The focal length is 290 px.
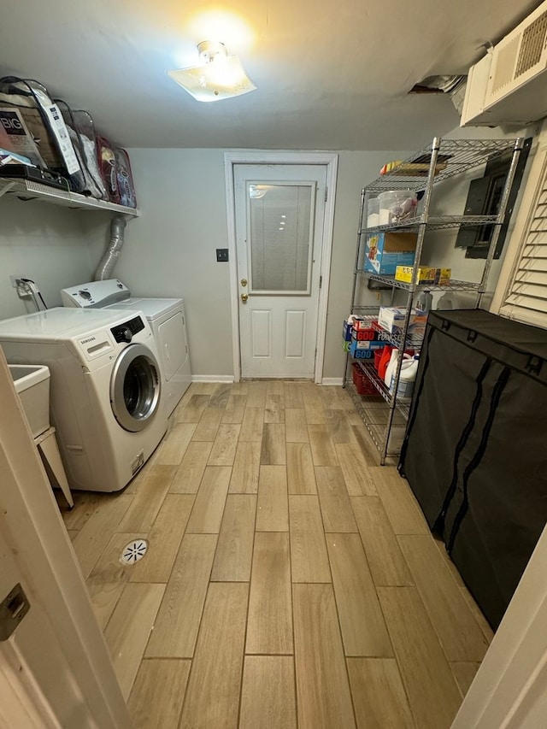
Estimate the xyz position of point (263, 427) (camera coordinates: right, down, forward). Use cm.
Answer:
(-8, 50, 228)

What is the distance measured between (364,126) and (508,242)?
1215 millimetres

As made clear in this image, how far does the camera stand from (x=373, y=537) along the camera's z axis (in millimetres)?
1418

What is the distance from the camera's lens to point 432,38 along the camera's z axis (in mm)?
1132

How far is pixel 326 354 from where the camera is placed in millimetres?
2891

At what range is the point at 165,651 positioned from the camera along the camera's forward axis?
1017 millimetres

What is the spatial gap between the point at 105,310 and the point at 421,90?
2.18 meters

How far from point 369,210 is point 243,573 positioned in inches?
101

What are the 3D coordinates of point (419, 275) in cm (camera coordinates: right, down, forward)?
(79, -48, 156)

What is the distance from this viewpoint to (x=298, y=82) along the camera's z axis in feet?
4.67

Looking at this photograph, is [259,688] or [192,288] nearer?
[259,688]

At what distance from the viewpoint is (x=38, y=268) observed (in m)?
1.97

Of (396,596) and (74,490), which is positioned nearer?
(396,596)

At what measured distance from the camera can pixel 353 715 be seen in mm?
887

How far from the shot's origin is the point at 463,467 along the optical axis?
1194 millimetres

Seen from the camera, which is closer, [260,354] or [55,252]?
[55,252]

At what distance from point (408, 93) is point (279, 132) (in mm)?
857

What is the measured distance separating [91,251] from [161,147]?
1.05 m

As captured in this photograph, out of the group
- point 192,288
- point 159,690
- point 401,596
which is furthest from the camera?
point 192,288

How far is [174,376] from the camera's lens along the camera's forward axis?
2.48m

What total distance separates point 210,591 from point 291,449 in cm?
98

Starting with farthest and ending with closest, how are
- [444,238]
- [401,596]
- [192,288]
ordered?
1. [192,288]
2. [444,238]
3. [401,596]

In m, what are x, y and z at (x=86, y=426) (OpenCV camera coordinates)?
(-0.97, 0.33, 1.50)
